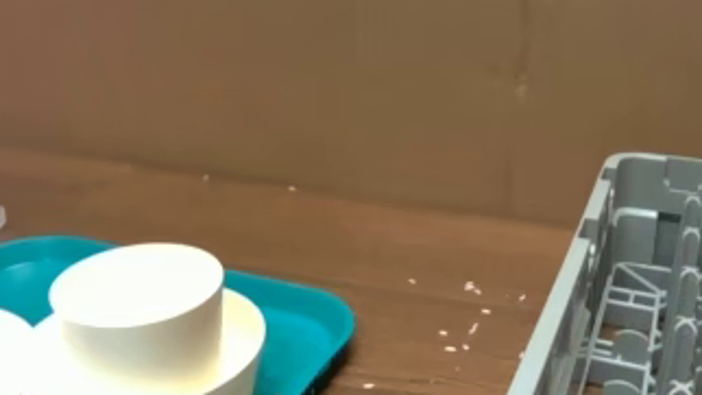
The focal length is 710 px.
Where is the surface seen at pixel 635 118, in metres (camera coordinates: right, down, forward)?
(0.234, -0.065, 0.556)

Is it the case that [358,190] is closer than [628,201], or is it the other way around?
[628,201]

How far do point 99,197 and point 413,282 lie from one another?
338mm

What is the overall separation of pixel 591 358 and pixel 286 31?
16.05 inches

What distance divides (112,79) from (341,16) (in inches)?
10.63

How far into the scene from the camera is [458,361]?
0.434 meters

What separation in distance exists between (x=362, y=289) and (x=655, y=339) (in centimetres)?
21.1

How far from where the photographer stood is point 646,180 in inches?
18.63

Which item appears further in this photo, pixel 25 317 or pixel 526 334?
pixel 25 317

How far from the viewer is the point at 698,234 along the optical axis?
0.446 meters

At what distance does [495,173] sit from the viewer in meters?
0.627

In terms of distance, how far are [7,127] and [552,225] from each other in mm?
614

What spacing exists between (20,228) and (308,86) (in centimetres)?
27.2

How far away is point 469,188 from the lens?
643mm

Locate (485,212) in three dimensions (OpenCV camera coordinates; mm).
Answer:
(125, 14, 645)

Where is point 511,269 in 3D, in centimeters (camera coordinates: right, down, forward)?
(12.7, 5.7, 54.3)

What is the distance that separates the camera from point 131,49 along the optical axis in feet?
2.447

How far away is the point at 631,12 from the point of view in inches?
20.86

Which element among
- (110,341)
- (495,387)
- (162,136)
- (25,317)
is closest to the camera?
(110,341)

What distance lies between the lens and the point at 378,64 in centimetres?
63.6

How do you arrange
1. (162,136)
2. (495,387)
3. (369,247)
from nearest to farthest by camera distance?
1. (495,387)
2. (369,247)
3. (162,136)

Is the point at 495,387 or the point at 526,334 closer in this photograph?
the point at 495,387

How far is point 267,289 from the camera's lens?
0.503 meters
